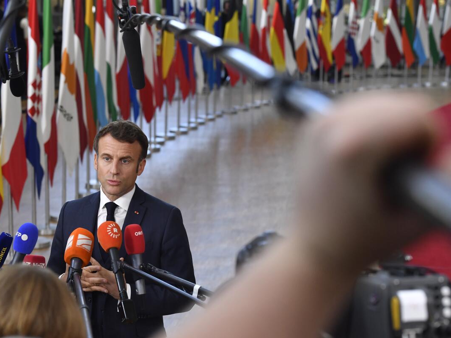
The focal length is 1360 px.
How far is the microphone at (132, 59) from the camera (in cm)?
448.4
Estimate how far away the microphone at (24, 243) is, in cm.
436.7
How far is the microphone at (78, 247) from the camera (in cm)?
454.7
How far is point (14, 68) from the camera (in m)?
5.21
